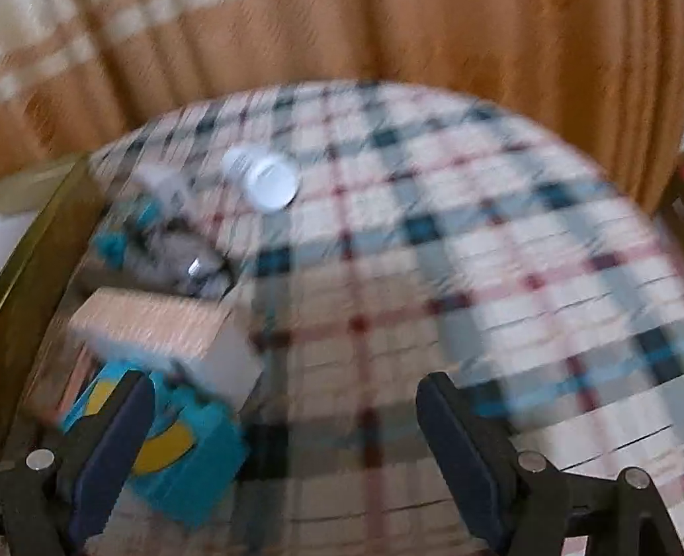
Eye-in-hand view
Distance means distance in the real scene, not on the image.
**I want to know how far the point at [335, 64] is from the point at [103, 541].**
464 mm

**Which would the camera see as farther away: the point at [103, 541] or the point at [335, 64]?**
the point at [335, 64]

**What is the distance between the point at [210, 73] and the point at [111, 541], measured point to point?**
474 mm

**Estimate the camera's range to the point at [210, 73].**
426 mm

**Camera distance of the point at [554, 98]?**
554 mm

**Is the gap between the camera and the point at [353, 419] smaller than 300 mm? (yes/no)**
yes

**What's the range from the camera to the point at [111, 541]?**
116 mm

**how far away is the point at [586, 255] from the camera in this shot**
173 mm

